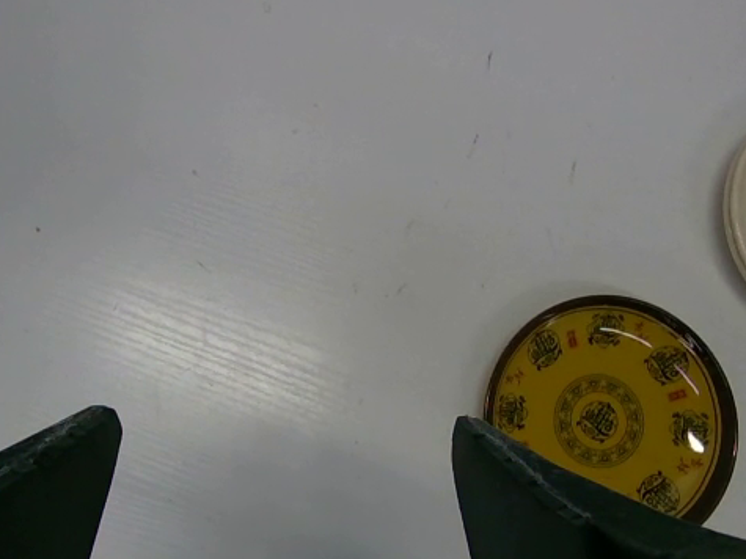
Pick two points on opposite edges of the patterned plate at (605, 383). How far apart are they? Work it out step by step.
Physical span ≈ 14.3 cm
Edges: (513, 341), (736, 445)
Apparent span = √((736 - 513)² + (445 - 341)²) = 246 px
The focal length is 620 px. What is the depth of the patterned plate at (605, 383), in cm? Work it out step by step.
Depth = focal length × physical span / apparent span = 620 × 14.3 / 246 = 36.0 cm
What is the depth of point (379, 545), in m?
0.347
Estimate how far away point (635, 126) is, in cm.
38.3
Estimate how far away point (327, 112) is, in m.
0.371
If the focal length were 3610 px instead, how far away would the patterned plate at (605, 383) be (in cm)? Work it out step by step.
Depth = focal length × physical span / apparent span = 3610 × 14.3 / 246 = 209.8 cm
